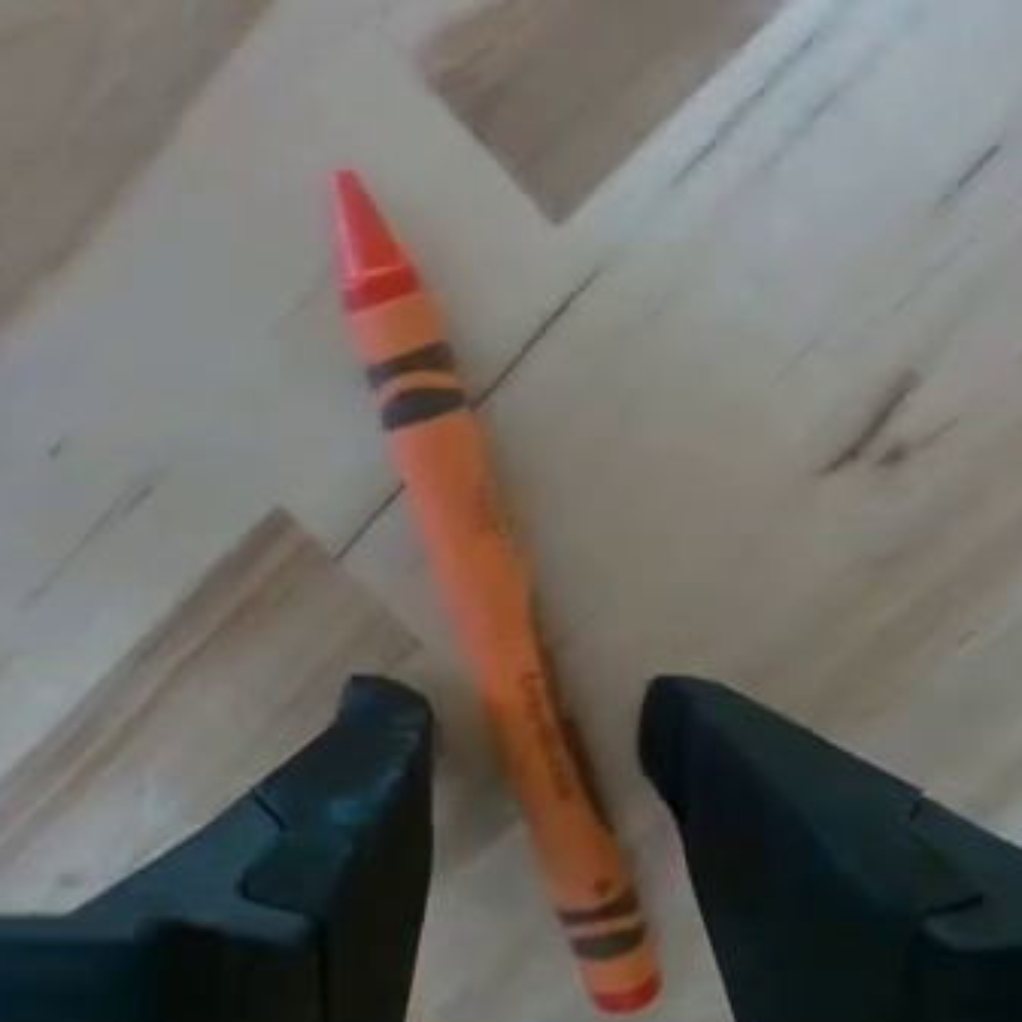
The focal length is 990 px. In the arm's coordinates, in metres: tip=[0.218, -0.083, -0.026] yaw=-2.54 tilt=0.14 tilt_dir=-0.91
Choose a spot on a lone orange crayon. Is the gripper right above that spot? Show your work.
Lone orange crayon: at (480, 577)
Where the gripper would land: (570, 725)
Error right in the image ≈ -0.010 m
Error up in the image ≈ 0.019 m
Image right, in the arm's axes = (cos(yaw), sin(yaw)) = (cos(-2.54), sin(-2.54)) = (-0.824, -0.566)
Image up, in the arm's axes = (-sin(yaw), cos(yaw)) = (0.566, -0.824)
Move = error right · image right + error up · image up = -0.010 · (-0.824, -0.566) + 0.019 · (0.566, -0.824) = (0.019, -0.010) m
Target = tip + move = (0.218, -0.083) + (0.019, -0.010) = (0.237, -0.093) m
Distance to move = √(0.019² + (-0.010)²) = 0.021 m
Lined up (within 0.02 m)? 0.021 ≥ 0.02, so no
